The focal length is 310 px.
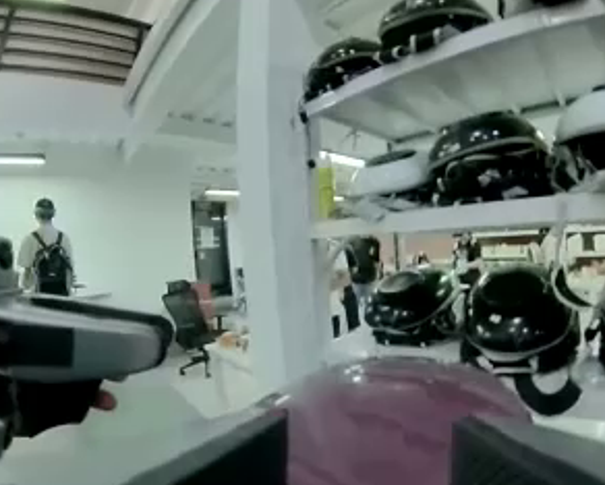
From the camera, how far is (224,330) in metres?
3.989

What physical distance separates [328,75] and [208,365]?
3530 millimetres

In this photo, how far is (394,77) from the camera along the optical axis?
77.9cm

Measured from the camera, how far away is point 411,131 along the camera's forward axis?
1.299 m

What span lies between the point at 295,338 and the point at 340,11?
1979 millimetres

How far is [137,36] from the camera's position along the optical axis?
3.010 metres

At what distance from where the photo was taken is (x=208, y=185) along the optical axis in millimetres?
4805

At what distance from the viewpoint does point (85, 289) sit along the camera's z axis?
359.1cm

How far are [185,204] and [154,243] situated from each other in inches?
27.48

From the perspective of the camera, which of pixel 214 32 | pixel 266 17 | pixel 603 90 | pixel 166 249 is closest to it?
pixel 603 90

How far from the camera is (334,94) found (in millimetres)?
942

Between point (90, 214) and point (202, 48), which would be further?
point (90, 214)

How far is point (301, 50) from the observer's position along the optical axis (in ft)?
3.708

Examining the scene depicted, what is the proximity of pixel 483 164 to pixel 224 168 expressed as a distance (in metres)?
4.669

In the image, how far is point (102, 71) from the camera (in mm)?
2825

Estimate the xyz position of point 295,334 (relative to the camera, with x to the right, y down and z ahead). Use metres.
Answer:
(-0.031, 0.320, 1.071)

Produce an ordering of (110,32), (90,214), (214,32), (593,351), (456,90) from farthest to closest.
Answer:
(90,214), (110,32), (214,32), (456,90), (593,351)

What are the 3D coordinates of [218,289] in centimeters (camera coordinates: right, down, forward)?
(-129.6, 70.4, 481.4)

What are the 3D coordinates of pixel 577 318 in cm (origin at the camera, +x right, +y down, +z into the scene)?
(71.7, 20.1, 61.4)

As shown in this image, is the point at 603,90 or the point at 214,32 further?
the point at 214,32

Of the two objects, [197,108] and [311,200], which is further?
[197,108]

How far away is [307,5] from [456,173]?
3.440ft

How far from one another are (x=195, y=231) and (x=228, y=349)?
9.981 feet
